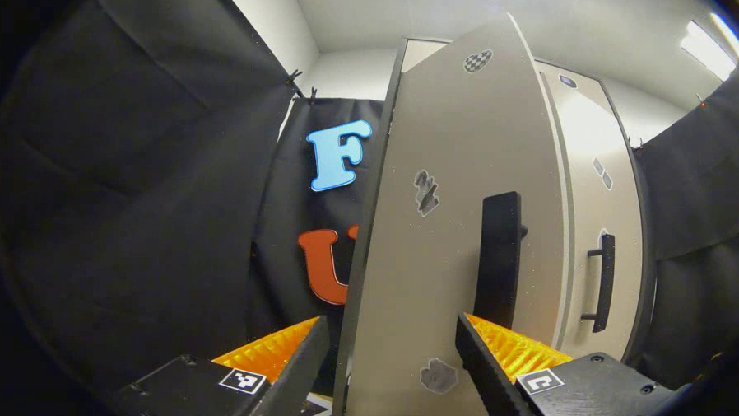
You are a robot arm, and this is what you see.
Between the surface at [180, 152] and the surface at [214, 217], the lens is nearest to the surface at [180, 152].
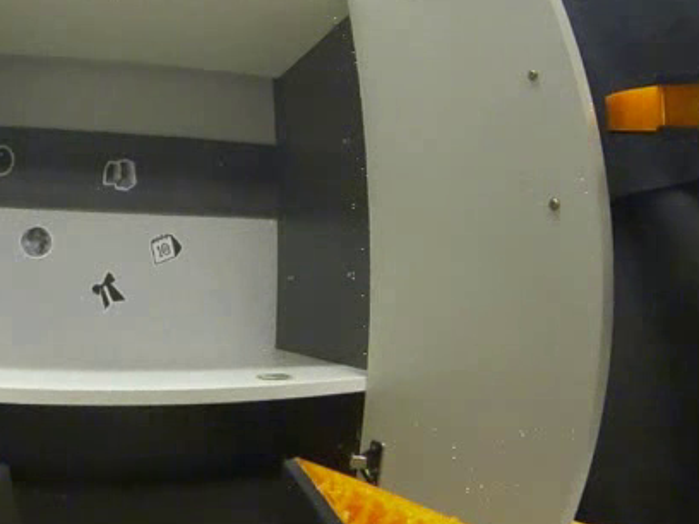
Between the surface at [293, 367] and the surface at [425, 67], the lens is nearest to the surface at [425, 67].
